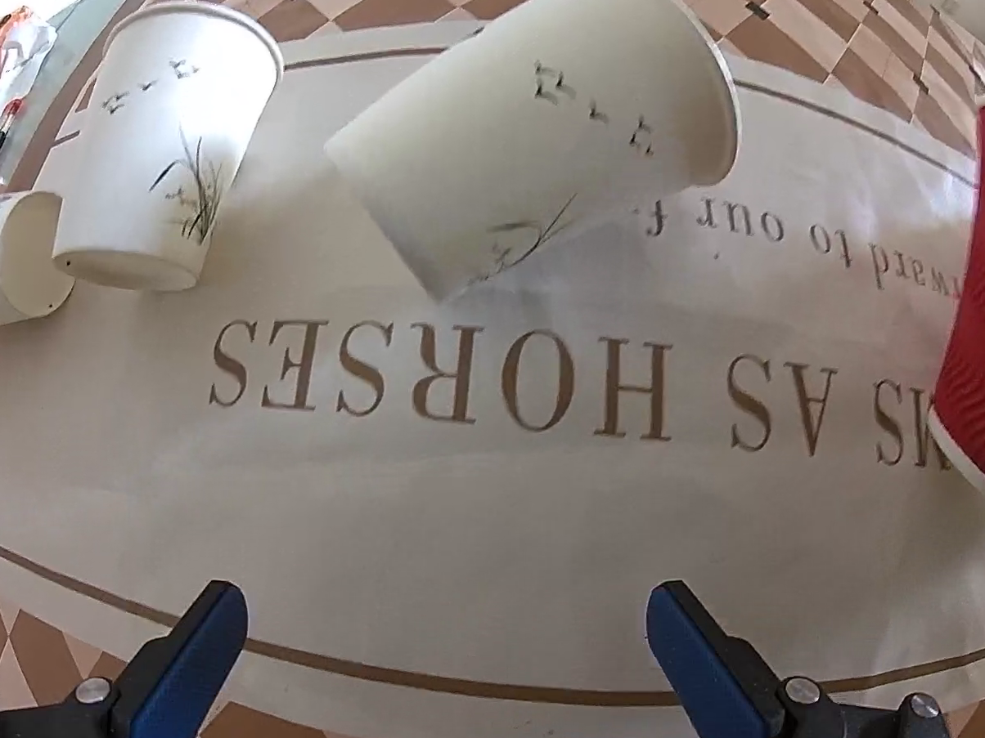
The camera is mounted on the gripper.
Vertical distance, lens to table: 13.9cm
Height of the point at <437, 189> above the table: 5.0cm
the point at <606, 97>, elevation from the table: 6.0cm
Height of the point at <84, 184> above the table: 5.6cm
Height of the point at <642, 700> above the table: 0.0cm
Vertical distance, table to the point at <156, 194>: 4.4cm
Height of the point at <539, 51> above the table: 6.4cm
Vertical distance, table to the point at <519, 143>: 5.5cm
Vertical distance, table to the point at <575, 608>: 0.0cm
